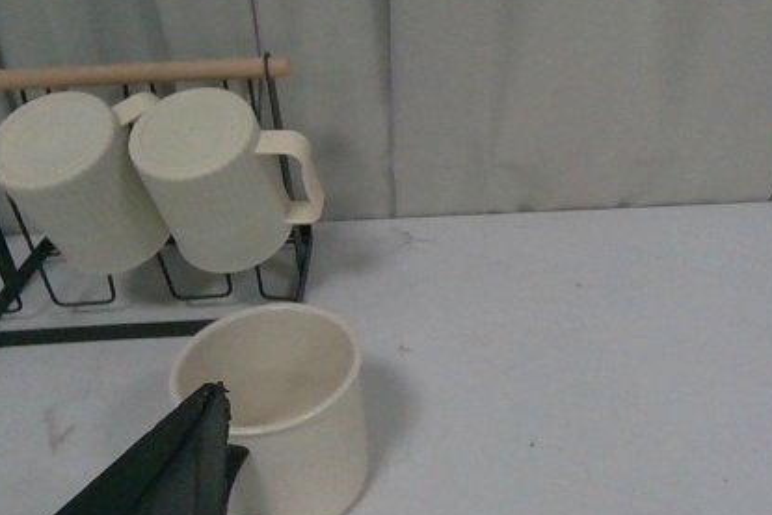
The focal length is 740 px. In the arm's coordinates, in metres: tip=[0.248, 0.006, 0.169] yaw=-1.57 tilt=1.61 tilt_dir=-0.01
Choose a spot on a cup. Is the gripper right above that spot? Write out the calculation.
Cup: pixel (283, 359)
Where the gripper would land: below the image
Offset right in the image ≈ -0.104 m
Offset up in the image ≈ 0.264 m
Image right, in the arm's axes = (cos(yaw), sin(yaw)) = (cos(-1.57), sin(-1.57)) = (0.001, -1.000)
Image up, in the arm's axes = (-sin(yaw), cos(yaw)) = (1.000, 0.001)
Move = offset right × image right + offset up × image up = -0.104 × (0.001, -1.000) + 0.264 × (1.000, 0.001) = (0.264, 0.104) m
Target = tip + move = (0.248, 0.006) + (0.264, 0.104) = (0.512, 0.110) m
Length of the move = √(0.264² + 0.104²) = 0.284 m
Lined up (within 0.02 m)? 0.284 ≥ 0.02, so no
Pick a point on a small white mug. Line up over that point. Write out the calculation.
Small white mug: pixel (201, 151)
Where the gripper would land: below the image
Offset right in the image ≈ -0.148 m
Offset up in the image ≈ 0.319 m
Image right, in the arm's axes = (cos(yaw), sin(yaw)) = (cos(-1.57), sin(-1.57)) = (0.001, -1.000)
Image up, in the arm's axes = (-sin(yaw), cos(yaw)) = (1.000, 0.001)
Move = offset right × image right + offset up × image up = -0.148 × (0.001, -1.000) + 0.319 × (1.000, 0.001) = (0.319, 0.148) m
Target = tip + move = (0.248, 0.006) + (0.319, 0.148) = (0.567, 0.154) m
Length of the move = √(0.319² + 0.148²) = 0.352 m
Lined up to begin with (within 0.02 m)? 0.352 ≥ 0.02, so no
